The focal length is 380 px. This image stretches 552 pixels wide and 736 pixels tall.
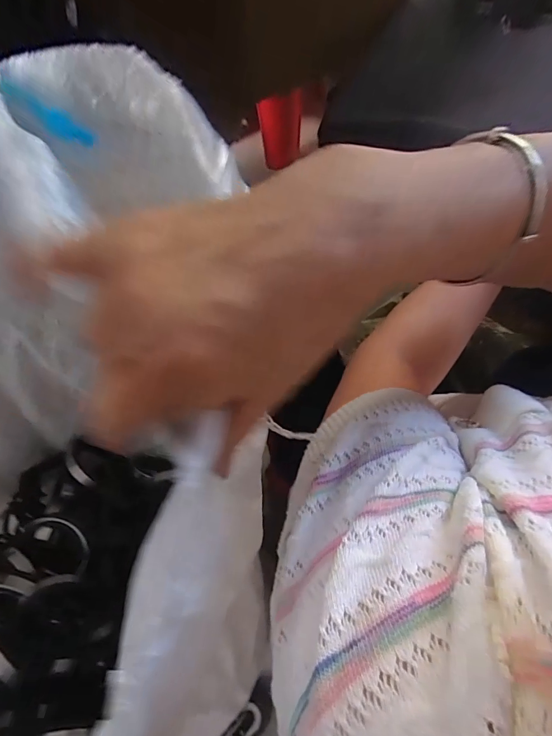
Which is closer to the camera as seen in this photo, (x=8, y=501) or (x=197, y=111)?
(x=197, y=111)

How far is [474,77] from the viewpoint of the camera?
60.8 cm

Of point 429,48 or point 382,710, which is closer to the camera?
point 382,710

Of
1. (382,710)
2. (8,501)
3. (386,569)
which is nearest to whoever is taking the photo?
(382,710)

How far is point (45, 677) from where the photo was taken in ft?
1.013

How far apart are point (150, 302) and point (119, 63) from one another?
6.05 inches

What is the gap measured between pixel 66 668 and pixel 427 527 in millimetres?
407

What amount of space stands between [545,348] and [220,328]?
1.832 feet

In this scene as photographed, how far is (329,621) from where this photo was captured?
0.099m

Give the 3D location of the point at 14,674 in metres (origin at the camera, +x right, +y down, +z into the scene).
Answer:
(-0.244, 0.291, 0.296)

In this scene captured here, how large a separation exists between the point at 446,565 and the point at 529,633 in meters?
0.027

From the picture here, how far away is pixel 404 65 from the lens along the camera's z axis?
59.6cm

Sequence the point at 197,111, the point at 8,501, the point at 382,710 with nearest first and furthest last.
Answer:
the point at 382,710 < the point at 197,111 < the point at 8,501

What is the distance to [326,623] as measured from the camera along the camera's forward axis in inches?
3.88

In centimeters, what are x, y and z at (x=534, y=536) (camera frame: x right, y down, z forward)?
(8.0, 5.4, 10.8)

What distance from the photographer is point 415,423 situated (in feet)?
0.616

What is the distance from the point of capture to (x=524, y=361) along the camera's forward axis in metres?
0.542

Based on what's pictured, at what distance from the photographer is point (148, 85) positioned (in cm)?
22.2

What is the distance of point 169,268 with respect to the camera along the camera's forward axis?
4.94 inches

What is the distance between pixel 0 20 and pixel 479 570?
3.281ft

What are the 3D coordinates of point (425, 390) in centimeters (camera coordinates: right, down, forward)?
(12.5, 2.7, 31.6)

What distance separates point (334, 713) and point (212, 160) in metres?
0.249

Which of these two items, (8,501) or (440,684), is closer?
(440,684)
